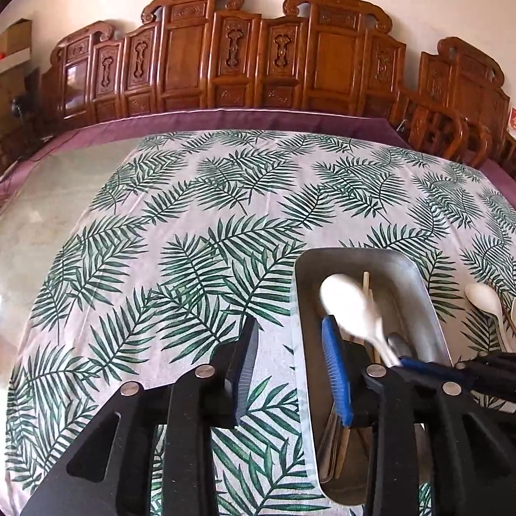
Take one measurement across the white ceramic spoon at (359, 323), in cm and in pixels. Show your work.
Actual size: about 2.8 cm
Opposite edges: (349, 333), (377, 308)
Apparent size = sqrt((377 - 349)^2 + (333 - 308)^2) = 38 px
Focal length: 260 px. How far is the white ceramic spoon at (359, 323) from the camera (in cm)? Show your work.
Distance from the camera = focal length * actual size / apparent size = 260 * 2.8 / 38 = 19.2 cm
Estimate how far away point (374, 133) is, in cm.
92.9
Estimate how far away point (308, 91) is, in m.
0.989
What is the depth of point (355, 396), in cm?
7.5
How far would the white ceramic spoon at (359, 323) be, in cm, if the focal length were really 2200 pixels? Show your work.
Distance from the camera = focal length * actual size / apparent size = 2200 * 2.8 / 38 = 162.1 cm
